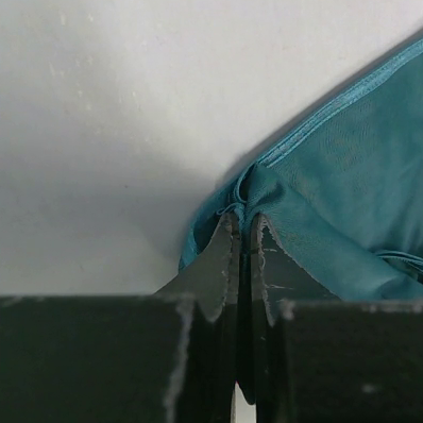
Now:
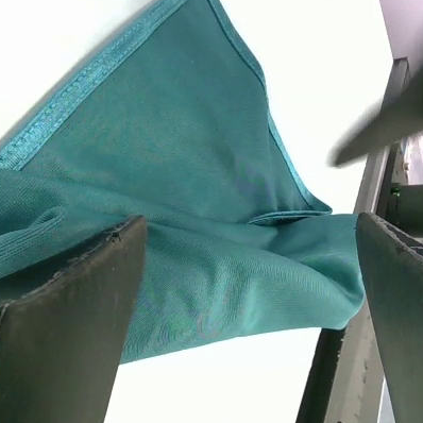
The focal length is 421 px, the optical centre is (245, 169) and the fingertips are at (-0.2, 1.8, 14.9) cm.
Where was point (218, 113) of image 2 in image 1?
[405, 149]
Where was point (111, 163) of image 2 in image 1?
[320, 174]
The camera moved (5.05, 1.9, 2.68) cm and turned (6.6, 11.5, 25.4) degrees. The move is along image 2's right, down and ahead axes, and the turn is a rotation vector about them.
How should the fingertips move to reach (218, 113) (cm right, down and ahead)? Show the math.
Match in image 1: (405, 149)
Lens distortion: small
With the camera's turn undone = (405, 149) rotated by (-6.6, -11.5, -25.4) degrees = (304, 151)
Parallax in x = 304 - 218 = 86 px
Pixels from centre = 304 - 245 = 59 px
Depth = (focal length * move right - pixels from centre * move ahead) / parallax = (421 * 5.05 - 59 * 2.68) / 86 = (2126.05 - 158.12) / 86 = 1967.93 / 86 = 22.9 cm
Right of the camera = (x - centre x) * depth / focal length = (218 - 245) * 22.9 / 421 = -1.5 cm
Down from the camera = (y - centre y) * depth / focal length = (113 - 169) * 22.9 / 421 = -3.0 cm
Offset = (right, down, depth) - fingertips = (-1.5, -3.0, 22.9) - (-0.2, 1.8, 14.9) = (-1.3, -4.8, 8.0) cm
Between the fingers? no
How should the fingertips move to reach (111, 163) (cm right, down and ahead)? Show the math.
Match in image 1: (320, 174)
Lens distortion: small
With the camera's turn undone = (320, 174) rotated by (-6.6, -11.5, -25.4) degrees = (243, 207)
Parallax in x = 243 - 111 = 132 px
Pixels from centre = 243 - 245 = -2 px
Depth = (focal length * move right - pixels from centre * move ahead) / parallax = (421 * 5.05 - (-2) * 2.68) / 132 = (2126.05 - (-5.36)) / 132 = 2131.41 / 132 = 16.1 cm
Right of the camera = (x - centre x) * depth / focal length = (111 - 245) * 16.1 / 421 = -5.1 cm
Down from the camera = (y - centre y) * depth / focal length = (163 - 169) * 16.1 / 421 = -0.2 cm
Offset = (right, down, depth) - fingertips = (-5.1, -0.2, 16.1) - (-0.2, 1.8, 14.9) = (-4.9, -2.0, 1.2) cm
Between the fingers? no
